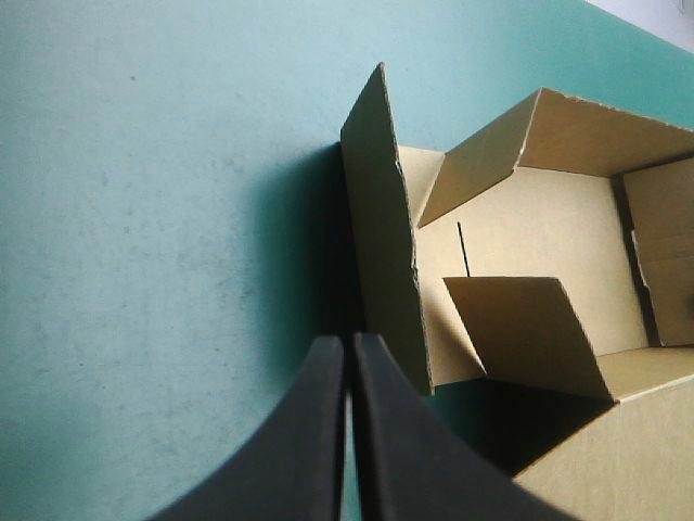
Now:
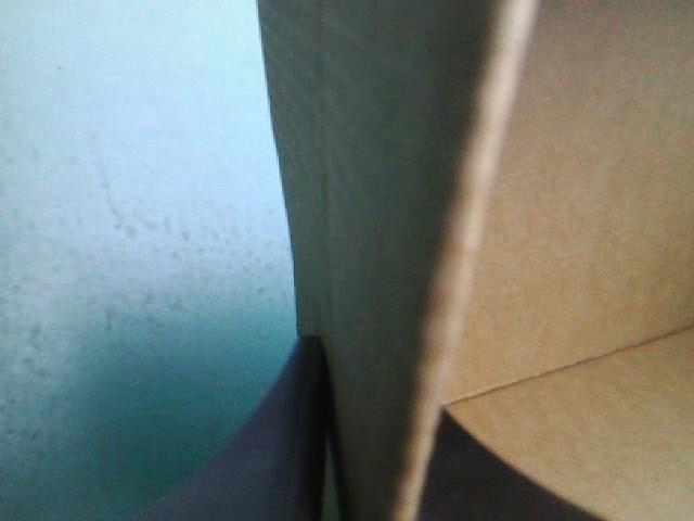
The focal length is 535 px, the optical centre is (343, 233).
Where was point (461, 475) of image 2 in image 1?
on the gripper
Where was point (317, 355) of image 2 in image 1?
on the gripper
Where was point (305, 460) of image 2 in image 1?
on the gripper
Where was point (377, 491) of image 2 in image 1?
on the gripper
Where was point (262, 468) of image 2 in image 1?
on the gripper
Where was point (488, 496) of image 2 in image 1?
on the gripper
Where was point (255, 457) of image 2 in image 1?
on the gripper
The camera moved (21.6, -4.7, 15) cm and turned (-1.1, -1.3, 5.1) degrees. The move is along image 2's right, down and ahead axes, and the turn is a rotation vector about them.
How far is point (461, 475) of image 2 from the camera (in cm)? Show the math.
Match in image 1: it moves with the camera, so can't triangulate
Estimated depth ≈ 6.7 cm
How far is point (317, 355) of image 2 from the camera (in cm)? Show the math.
Match in image 1: it moves with the camera, so can't triangulate
Estimated depth ≈ 10.5 cm
